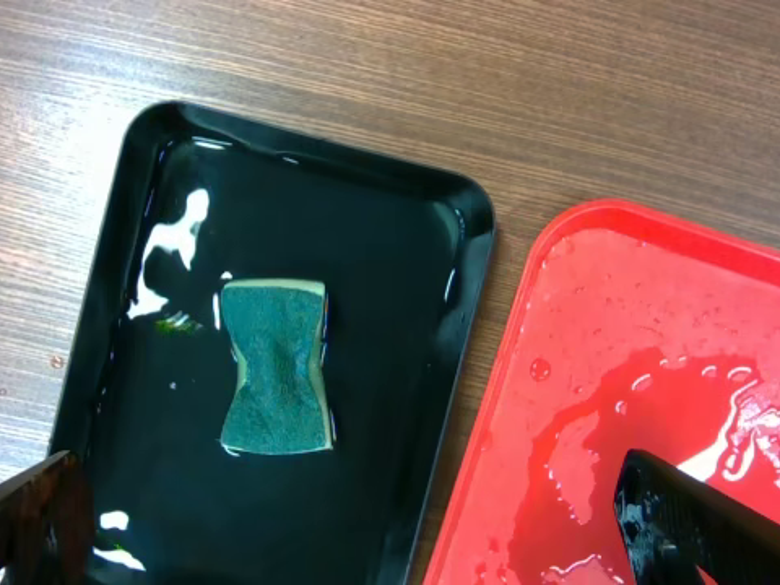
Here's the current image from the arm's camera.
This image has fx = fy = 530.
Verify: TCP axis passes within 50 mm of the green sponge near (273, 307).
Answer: no
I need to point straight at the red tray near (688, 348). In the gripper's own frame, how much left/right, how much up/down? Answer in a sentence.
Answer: Go 195 mm to the right and 91 mm down.
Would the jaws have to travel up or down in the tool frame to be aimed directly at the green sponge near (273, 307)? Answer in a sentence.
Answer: The gripper should go down.
